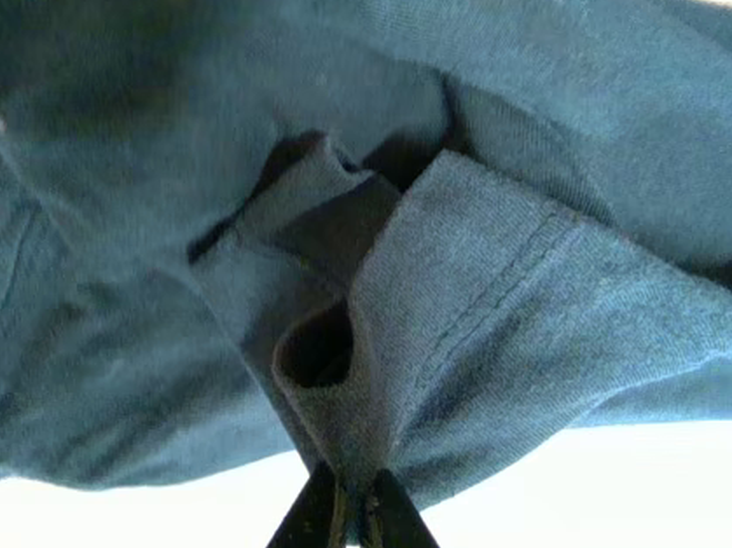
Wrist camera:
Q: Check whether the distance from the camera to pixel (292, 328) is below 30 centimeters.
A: Yes.
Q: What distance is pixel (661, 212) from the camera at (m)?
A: ~0.151 meters.
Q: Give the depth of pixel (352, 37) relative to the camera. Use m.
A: ~0.113 meters.
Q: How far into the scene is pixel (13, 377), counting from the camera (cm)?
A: ~12.5 centimeters.
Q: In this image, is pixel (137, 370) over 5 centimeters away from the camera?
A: Yes.
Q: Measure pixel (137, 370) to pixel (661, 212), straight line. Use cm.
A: ~14.0 centimeters.
